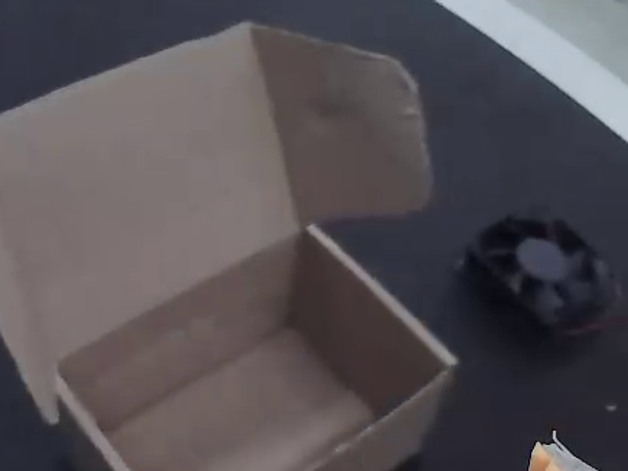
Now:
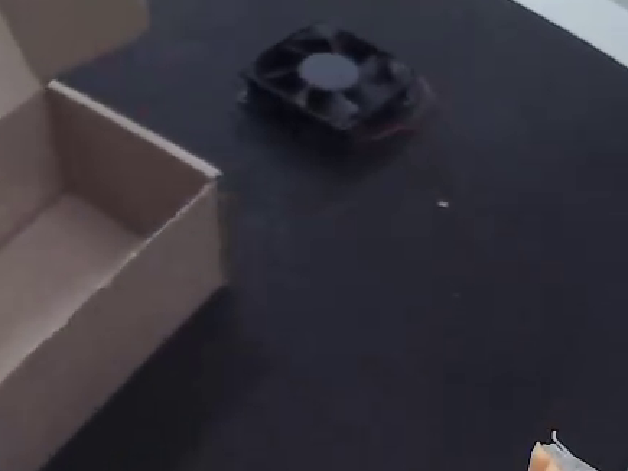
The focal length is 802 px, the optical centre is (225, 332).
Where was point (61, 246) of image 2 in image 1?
[275, 380]
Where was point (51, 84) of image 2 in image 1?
[309, 228]
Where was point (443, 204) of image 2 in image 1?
[616, 410]
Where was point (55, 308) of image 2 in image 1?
[262, 441]
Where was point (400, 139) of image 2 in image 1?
[590, 338]
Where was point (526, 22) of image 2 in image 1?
out of view
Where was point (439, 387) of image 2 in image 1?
out of view
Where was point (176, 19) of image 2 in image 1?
hidden
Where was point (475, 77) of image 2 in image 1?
out of view
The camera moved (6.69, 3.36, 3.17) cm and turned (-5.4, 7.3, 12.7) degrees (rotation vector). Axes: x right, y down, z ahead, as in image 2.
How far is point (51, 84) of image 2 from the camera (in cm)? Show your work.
Match in image 1: (309, 228)
Lens distortion: too large to triangulate
Depth by eye ~ 41.9 cm
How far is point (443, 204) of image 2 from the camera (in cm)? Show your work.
Match in image 1: (616, 410)
Lens distortion: too large to triangulate
Depth by eye ~ 48.5 cm
